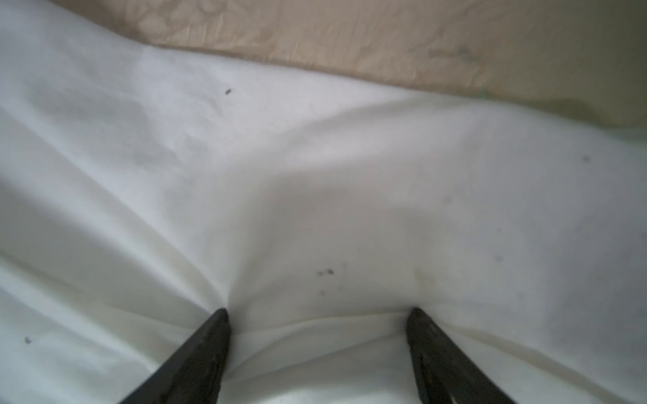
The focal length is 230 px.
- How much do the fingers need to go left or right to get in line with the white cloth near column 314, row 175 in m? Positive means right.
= -0.001
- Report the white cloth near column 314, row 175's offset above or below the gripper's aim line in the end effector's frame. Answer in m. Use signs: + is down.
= -0.054
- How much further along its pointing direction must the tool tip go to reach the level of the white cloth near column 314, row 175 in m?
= 0.028
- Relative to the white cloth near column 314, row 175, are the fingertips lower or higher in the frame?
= lower
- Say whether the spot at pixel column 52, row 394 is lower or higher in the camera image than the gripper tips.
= lower
